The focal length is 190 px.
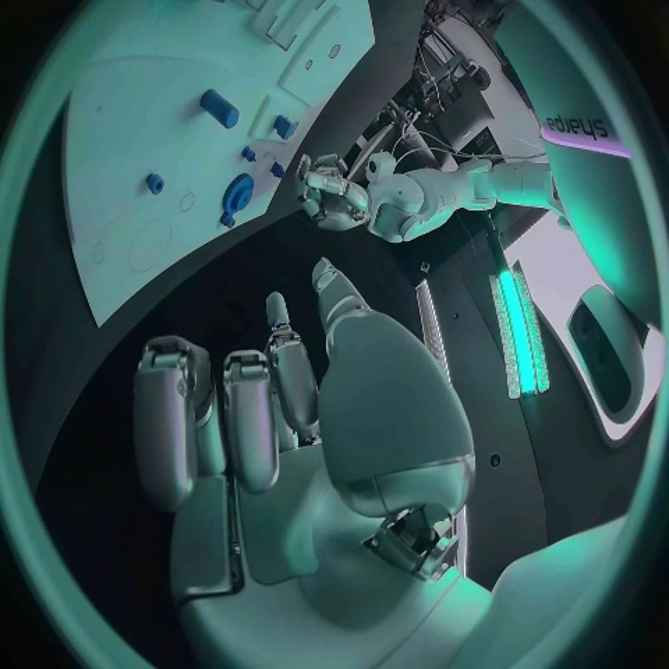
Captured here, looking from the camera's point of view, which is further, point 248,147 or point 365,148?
point 365,148

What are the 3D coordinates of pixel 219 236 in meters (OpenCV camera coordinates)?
(-0.213, -0.153, 0.310)

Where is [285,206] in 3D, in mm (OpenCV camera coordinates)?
(-134, -309, 510)

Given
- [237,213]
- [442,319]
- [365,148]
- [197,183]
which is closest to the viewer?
[197,183]

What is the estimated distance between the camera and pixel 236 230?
353 millimetres

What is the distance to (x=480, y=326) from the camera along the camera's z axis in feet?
4.800

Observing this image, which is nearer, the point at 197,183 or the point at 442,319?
the point at 197,183

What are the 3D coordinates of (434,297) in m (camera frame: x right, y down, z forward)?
(1.431, -0.403, 2.322)

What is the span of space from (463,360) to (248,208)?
1821 millimetres

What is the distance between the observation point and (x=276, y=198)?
16.42 inches

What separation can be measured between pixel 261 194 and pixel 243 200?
9.5 centimetres

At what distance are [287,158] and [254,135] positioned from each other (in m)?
0.148

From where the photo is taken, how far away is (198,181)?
0.535 ft

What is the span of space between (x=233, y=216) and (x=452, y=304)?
7.688 ft

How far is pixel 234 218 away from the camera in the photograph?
0.304 meters

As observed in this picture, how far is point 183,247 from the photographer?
8.52 inches

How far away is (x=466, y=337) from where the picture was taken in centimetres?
154.5

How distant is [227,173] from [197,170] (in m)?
0.064

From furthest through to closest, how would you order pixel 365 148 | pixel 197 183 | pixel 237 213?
pixel 365 148 > pixel 237 213 > pixel 197 183

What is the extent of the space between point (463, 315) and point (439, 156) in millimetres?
1291

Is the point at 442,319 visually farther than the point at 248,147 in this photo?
Yes

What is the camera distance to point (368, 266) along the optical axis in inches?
71.07

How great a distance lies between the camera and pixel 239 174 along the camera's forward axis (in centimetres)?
22.6
